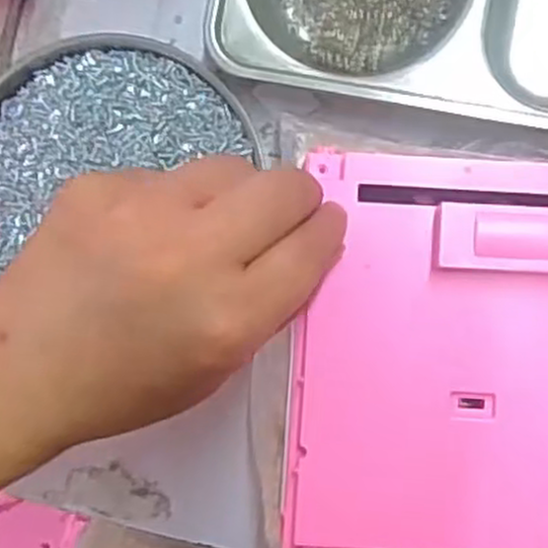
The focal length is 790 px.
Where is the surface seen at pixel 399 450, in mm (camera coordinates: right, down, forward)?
(48, 66, 300)

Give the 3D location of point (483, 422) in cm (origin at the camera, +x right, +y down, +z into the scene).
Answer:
(8.0, 5.6, 29.7)

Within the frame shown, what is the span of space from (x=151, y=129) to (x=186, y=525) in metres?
0.178

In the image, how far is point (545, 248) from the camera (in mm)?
277

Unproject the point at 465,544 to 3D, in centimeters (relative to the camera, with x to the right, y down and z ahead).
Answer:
(7.2, 10.1, 29.7)

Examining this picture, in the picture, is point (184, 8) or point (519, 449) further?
point (184, 8)

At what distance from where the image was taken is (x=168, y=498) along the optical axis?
373 mm

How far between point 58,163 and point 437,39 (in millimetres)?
171

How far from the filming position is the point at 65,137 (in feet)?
1.139

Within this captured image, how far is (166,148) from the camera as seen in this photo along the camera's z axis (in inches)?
13.82

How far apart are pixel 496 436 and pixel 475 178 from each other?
0.324ft

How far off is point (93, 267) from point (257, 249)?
48 mm

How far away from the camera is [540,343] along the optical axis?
11.60 inches

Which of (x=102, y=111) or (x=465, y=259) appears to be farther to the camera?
(x=102, y=111)

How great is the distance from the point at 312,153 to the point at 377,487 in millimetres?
133

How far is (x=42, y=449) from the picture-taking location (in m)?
0.258

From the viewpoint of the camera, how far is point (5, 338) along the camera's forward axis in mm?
255

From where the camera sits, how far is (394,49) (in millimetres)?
343

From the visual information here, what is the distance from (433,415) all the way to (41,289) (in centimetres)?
14.7

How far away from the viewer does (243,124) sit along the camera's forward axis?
0.345 meters
